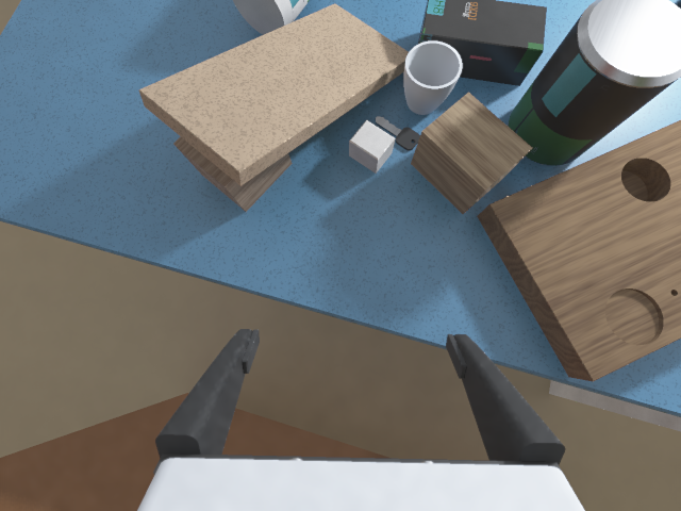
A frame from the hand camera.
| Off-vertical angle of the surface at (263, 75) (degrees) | 70 |
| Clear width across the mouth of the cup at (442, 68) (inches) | 1.7 |
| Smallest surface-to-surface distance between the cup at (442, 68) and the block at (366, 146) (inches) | 1.6 |
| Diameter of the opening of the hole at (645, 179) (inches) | 1.5 |
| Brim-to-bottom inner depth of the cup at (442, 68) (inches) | 1.7 |
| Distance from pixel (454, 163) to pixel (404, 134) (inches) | 3.1 |
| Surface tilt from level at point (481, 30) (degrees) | 0 |
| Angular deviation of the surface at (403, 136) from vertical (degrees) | 89 |
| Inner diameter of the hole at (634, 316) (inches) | 1.7 |
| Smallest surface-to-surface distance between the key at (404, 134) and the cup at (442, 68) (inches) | 0.7 |
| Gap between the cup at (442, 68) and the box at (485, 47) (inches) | 0.4 |
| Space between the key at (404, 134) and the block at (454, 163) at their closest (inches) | 0.4 |
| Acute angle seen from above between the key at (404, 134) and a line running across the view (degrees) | 38 |
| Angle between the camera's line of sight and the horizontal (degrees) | 77 |
